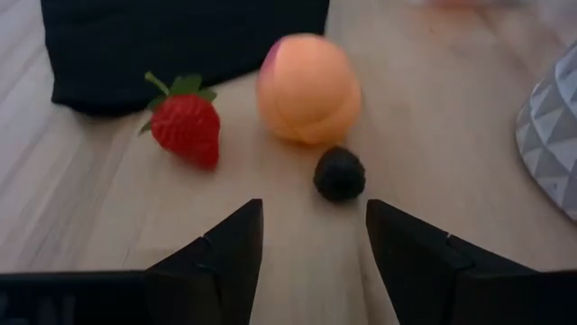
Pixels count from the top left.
Question: For this image, determine the depth of the small dark berry at [340, 174].
A. 0.034 m
B. 0.124 m
C. 0.065 m
Answer: B. 0.124 m

Question: Would the pale peach-coloured ball at [307, 88] go between two walls 0.02 m apart?
A. Yes
B. No
Answer: B. No

Question: open gripper how much for the small dark berry at [340, 174]?
A. 0.040 m
B. 0.024 m
Answer: B. 0.024 m

Question: which one closer to camera, the grey triangle-patterned pot at [551, 135] or the black cloth at [180, 45]?
A. the black cloth
B. the grey triangle-patterned pot
Answer: B. the grey triangle-patterned pot

